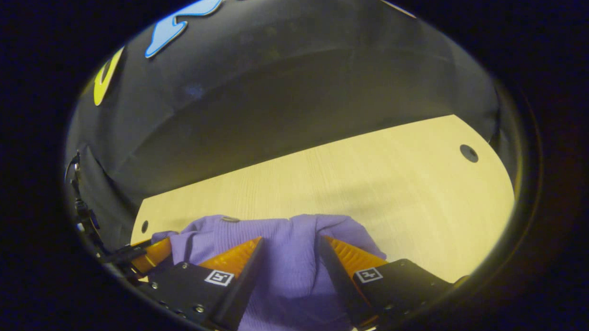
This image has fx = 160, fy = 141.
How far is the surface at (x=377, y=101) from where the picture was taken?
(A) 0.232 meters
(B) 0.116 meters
(A)

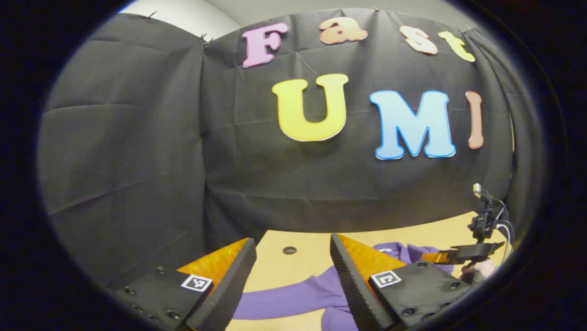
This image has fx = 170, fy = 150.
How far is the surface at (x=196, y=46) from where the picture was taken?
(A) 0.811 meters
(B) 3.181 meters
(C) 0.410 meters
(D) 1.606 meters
(A)

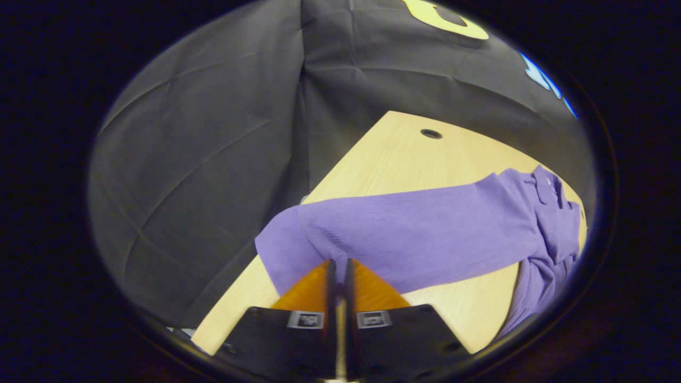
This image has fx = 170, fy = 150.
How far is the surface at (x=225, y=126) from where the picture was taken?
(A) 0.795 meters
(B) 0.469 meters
(B)

